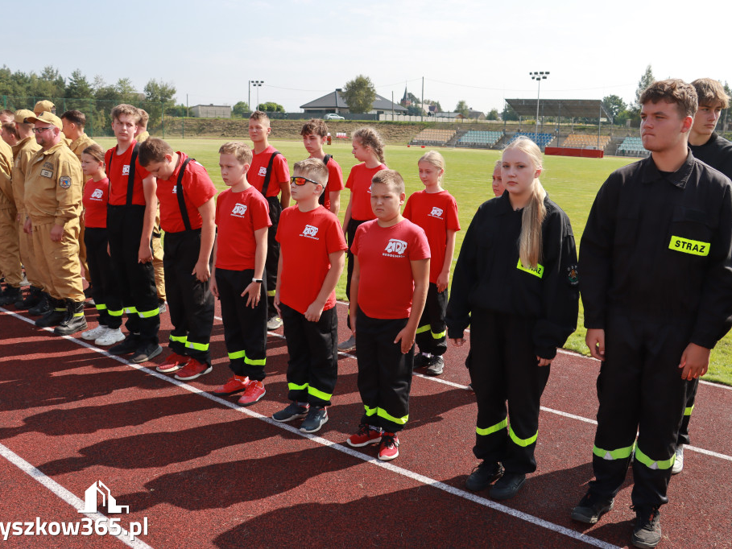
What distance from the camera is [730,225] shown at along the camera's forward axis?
2.94 m

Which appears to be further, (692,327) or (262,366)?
(262,366)

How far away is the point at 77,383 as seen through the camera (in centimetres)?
550

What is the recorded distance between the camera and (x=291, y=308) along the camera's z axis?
4.65 metres

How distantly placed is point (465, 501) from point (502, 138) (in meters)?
77.5

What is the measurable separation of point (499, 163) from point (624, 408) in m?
2.03

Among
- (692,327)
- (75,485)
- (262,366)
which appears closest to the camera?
(692,327)

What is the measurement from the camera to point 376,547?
320 centimetres

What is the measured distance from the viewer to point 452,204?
543cm

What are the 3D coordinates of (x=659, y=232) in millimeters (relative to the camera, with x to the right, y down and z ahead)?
(1601, -230, 3048)

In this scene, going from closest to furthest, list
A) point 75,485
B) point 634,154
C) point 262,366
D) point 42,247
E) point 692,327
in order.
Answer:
point 692,327 < point 75,485 < point 262,366 < point 42,247 < point 634,154

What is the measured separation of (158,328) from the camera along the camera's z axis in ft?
20.9

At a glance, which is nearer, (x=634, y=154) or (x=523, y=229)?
(x=523, y=229)

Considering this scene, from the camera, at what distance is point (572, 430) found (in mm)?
4641

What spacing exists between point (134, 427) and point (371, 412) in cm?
195

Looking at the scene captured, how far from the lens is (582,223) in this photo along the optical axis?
52.0 ft

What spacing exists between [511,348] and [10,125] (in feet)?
26.1

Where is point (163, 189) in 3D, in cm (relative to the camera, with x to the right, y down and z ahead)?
(-194, -81, 551)

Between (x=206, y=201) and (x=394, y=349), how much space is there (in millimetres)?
2464

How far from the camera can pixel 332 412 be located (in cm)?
500

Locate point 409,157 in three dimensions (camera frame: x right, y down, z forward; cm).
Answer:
(327, -880, 4261)

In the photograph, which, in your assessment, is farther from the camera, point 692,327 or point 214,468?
point 214,468

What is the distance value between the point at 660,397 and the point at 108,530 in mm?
3278
